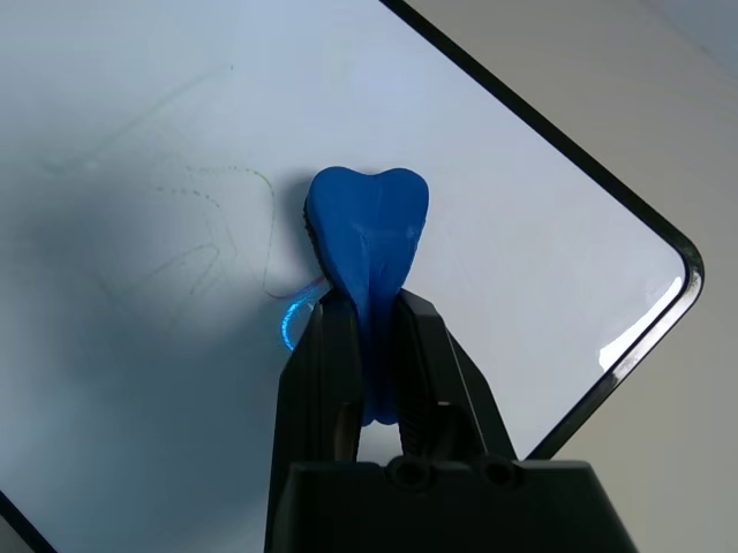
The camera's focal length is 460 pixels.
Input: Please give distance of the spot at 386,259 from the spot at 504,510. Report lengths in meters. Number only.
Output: 0.081
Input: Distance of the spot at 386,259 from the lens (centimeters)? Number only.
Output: 13.2
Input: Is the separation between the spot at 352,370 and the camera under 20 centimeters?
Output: yes
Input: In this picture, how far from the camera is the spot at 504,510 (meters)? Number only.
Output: 0.061
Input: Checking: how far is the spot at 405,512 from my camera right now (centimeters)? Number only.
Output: 6.1
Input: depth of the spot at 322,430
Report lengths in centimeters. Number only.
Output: 7.9
